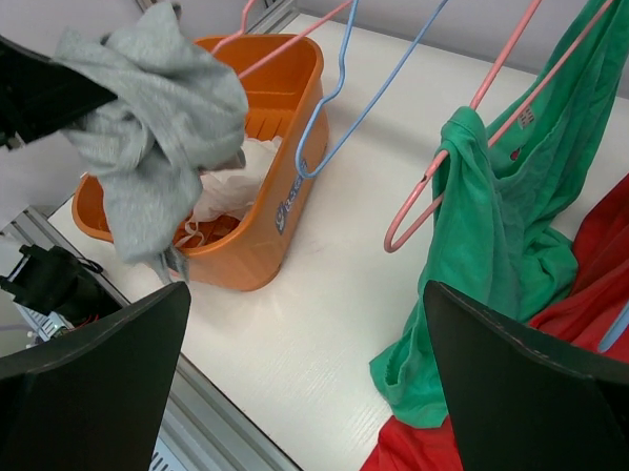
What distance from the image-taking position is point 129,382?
0.331 feet

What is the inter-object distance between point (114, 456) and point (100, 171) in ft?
1.046

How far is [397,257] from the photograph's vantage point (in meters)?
0.579

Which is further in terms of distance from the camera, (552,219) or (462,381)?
(552,219)

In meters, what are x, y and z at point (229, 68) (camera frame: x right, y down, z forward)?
(-0.072, -0.141, 0.348)

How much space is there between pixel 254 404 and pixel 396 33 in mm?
760

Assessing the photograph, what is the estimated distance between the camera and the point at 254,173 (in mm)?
622

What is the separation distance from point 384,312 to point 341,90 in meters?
0.451

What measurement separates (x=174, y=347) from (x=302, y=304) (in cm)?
44.4

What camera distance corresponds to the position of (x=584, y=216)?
1.801 feet

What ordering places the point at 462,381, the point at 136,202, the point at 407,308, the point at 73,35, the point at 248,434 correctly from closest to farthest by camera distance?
1. the point at 462,381
2. the point at 73,35
3. the point at 136,202
4. the point at 248,434
5. the point at 407,308

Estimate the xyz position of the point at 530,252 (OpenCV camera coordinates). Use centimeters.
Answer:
(24.9, 2.0, 47.3)

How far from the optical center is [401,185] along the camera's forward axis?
25.29 inches

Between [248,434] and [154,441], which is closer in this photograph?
[154,441]

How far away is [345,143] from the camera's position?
28.02 inches

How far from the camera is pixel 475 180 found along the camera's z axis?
0.233 metres

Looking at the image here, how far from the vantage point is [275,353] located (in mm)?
543

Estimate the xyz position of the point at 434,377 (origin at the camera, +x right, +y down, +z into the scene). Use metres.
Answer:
(0.132, 0.157, 0.447)

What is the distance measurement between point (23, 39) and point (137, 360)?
0.783 meters

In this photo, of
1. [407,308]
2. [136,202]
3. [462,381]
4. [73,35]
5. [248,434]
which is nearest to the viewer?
[462,381]

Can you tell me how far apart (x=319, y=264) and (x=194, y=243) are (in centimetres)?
20.1

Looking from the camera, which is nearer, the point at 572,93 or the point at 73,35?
the point at 73,35

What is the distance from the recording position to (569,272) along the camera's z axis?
43.9cm
